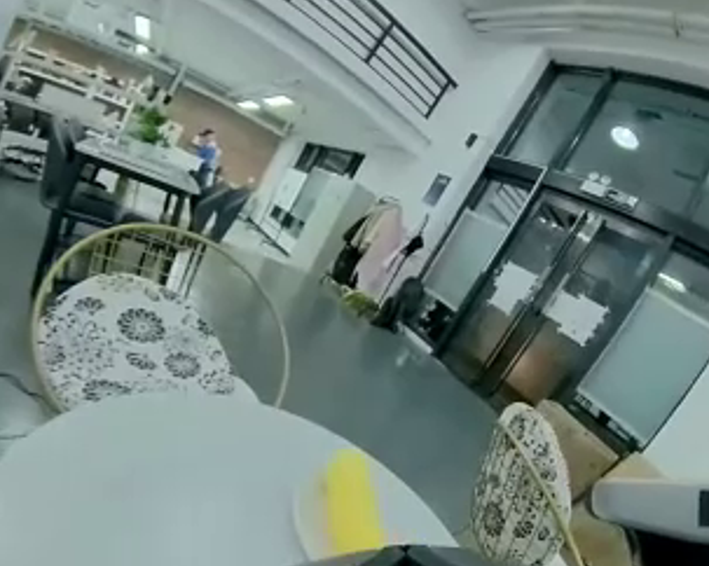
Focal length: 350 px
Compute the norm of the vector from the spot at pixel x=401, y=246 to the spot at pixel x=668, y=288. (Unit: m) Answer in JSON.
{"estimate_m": 3.05}
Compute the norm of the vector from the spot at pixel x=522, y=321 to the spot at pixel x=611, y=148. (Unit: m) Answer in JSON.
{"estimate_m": 2.37}
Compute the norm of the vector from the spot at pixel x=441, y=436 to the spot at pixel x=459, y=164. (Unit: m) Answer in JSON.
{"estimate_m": 3.61}
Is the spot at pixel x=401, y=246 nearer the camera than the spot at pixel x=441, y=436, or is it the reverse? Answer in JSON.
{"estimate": "spot at pixel x=441, y=436"}
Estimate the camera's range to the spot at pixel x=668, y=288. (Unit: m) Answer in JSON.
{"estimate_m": 2.67}
